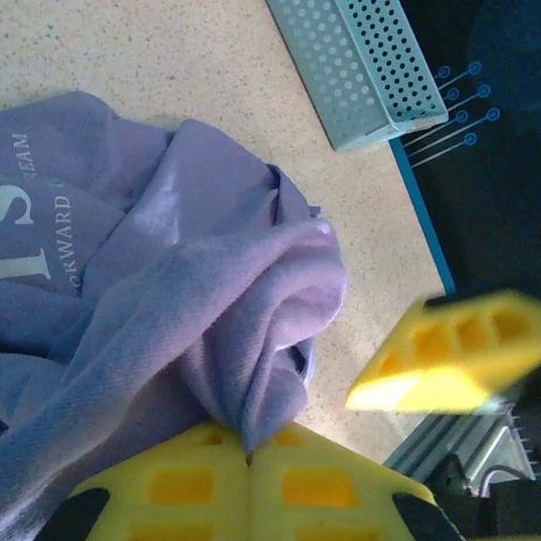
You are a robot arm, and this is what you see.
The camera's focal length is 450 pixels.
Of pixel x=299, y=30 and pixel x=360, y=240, pixel x=360, y=240 is lower.
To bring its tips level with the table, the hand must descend twenty-one centimetres.
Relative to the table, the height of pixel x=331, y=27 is seven centimetres.
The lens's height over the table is twenty-eight centimetres.
